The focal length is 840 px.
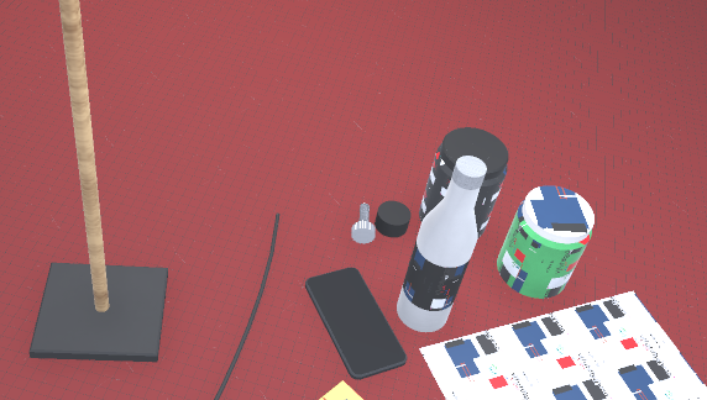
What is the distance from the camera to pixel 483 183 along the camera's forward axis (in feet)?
3.187

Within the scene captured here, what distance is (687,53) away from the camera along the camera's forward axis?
1.442 meters

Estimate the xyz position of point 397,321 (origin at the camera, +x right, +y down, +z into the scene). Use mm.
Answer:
(50, 138, 951)

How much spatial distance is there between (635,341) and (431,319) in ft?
0.821

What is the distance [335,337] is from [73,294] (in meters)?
0.285

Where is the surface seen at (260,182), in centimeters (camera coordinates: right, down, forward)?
(-12.0, -2.3, 107.4)

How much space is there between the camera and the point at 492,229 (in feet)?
3.532

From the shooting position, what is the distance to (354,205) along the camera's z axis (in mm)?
1069

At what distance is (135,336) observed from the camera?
86.8 centimetres

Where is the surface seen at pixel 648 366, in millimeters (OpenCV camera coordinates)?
(335, 189, 959)

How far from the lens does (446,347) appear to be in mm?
936

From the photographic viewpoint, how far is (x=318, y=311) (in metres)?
0.939

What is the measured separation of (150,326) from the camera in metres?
0.879

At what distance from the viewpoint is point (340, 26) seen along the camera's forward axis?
134.7 centimetres
